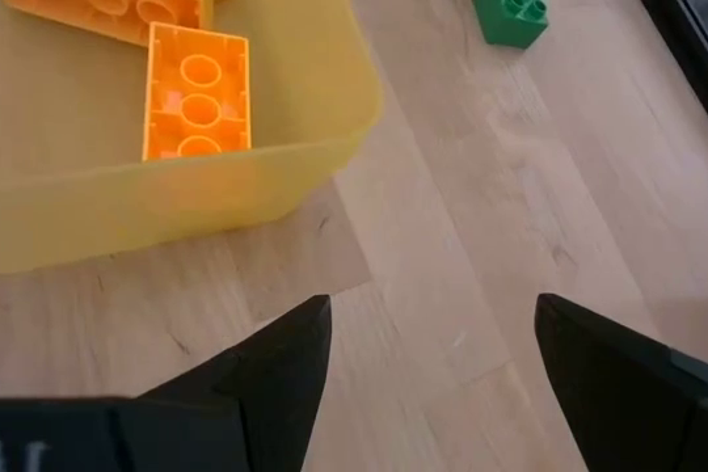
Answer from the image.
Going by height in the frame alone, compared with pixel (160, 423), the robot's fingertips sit higher.
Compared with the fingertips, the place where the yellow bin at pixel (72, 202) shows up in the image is higher.
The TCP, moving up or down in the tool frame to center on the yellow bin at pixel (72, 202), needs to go 3.3 centimeters up.
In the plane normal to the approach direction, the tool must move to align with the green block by 5.1 centimeters right and 8.4 centimeters up.
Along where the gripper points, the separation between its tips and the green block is 16.1 centimeters.
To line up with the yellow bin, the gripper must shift left.
